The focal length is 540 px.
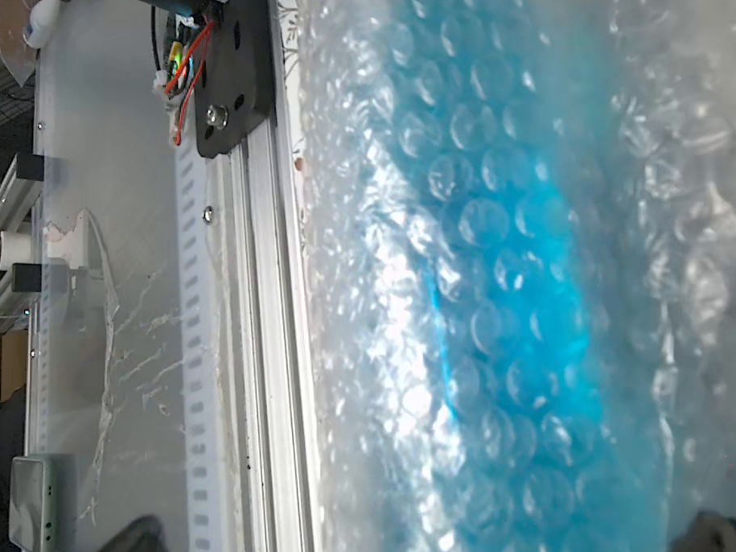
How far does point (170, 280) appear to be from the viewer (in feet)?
1.19

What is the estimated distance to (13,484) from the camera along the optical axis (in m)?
0.67

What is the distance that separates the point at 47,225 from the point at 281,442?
0.53 metres

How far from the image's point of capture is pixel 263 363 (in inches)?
10.47

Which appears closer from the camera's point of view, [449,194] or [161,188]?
[449,194]

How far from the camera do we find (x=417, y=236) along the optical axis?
0.10m

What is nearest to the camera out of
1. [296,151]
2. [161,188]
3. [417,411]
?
[417,411]

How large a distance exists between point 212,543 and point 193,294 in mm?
124

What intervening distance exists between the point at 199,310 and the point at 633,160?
257 millimetres

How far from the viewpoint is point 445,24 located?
0.354 feet

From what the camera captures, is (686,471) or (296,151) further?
(296,151)

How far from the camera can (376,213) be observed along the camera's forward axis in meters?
0.11

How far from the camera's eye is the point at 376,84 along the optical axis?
0.11 metres

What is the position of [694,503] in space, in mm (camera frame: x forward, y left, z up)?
(113, -73, -47)

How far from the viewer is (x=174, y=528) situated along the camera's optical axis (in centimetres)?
33.6

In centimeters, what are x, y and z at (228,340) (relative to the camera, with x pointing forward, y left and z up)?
(29.2, 6.8, -3.0)

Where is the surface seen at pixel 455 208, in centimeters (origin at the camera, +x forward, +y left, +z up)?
(10.3, -1.7, 1.2)

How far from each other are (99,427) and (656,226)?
0.46 metres

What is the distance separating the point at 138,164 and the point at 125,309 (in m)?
0.10

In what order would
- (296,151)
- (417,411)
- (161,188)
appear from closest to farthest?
1. (417,411)
2. (296,151)
3. (161,188)

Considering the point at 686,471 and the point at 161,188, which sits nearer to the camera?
the point at 686,471

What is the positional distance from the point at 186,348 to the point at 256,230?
9.8 cm

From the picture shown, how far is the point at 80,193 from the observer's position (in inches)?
21.84
